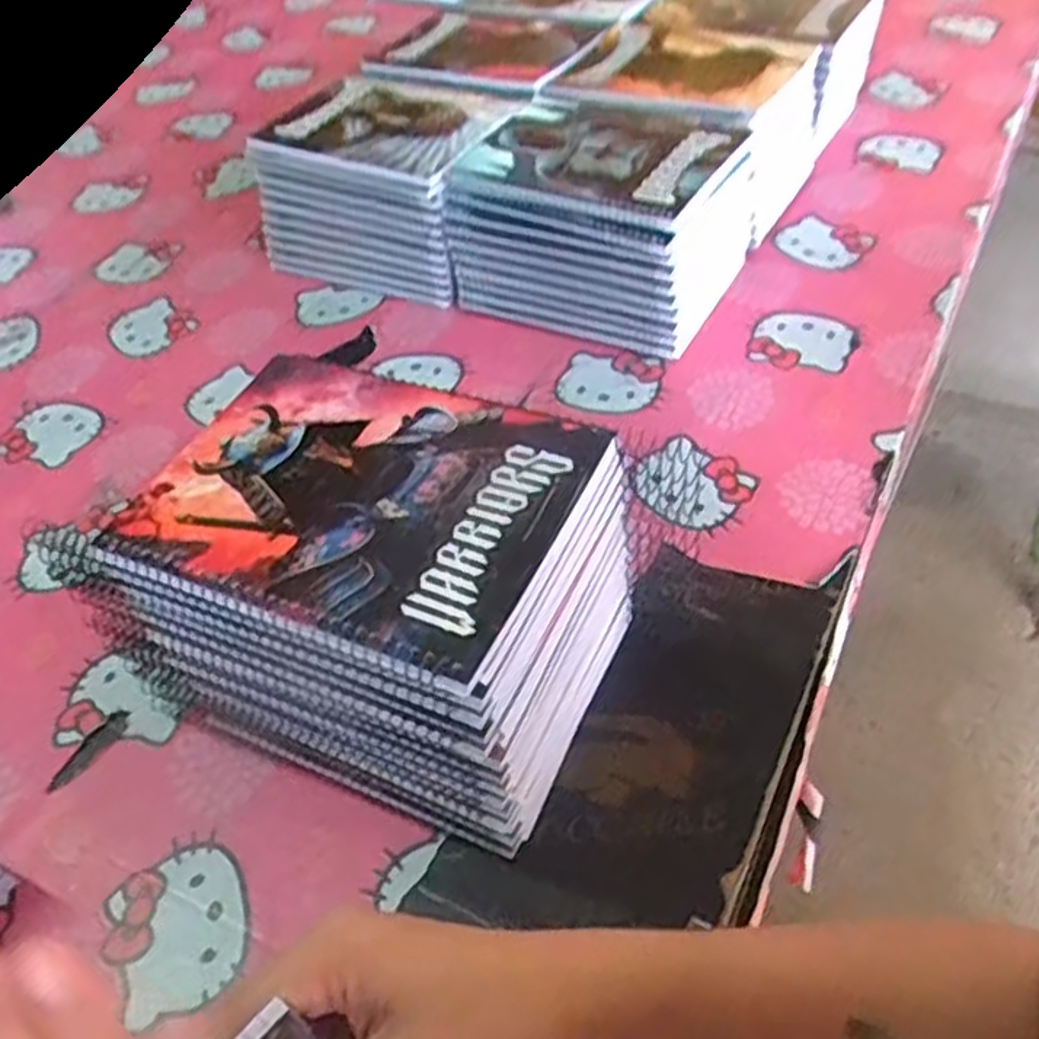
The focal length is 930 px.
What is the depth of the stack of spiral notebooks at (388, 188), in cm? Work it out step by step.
Edges: (270, 263), (521, 104)
Actual size ≈ 26.5 cm
Size in the image = √((521 − 270)² + (263 − 104)²) = 297 px
Depth = focal length × actual size / size in the image = 930 × 26.5 / 297 = 83.0 cm
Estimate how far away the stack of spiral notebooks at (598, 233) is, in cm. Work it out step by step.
Edges: (444, 233), (750, 233)
Actual size ≈ 24.9 cm
Size in the image = 750 − 444 = 306 px
Depth = focal length × actual size / size in the image = 930 × 24.9 / 306 = 75.7 cm
